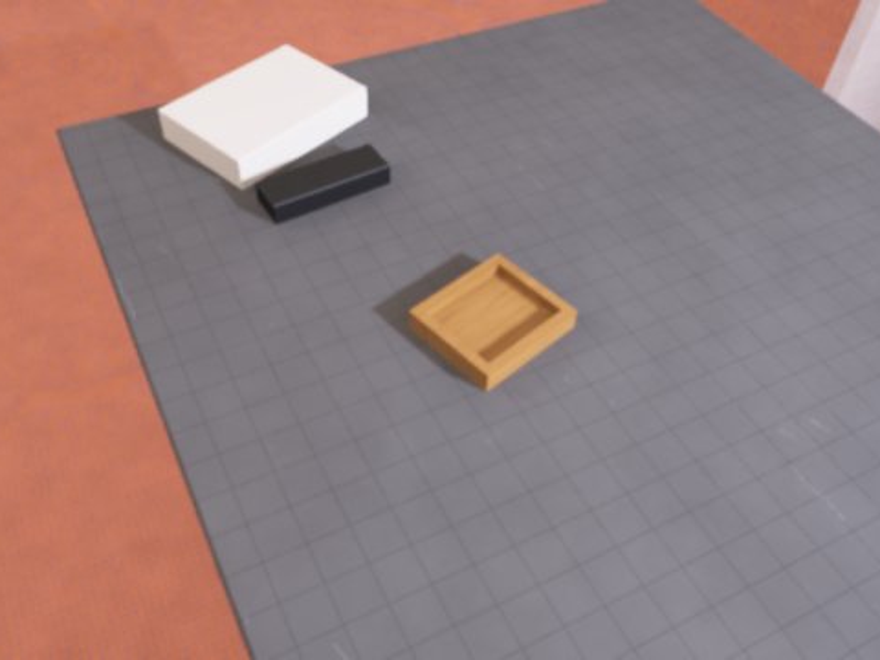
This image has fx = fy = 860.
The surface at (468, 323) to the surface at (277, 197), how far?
6 inches
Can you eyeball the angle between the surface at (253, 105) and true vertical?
90°
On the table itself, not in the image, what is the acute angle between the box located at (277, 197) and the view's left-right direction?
33°
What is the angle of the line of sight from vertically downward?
42°
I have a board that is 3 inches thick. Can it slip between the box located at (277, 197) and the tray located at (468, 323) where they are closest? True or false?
true
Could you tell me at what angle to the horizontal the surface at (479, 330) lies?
0°
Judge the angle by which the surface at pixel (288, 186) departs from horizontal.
0°
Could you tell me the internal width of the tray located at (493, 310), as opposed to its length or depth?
2 inches
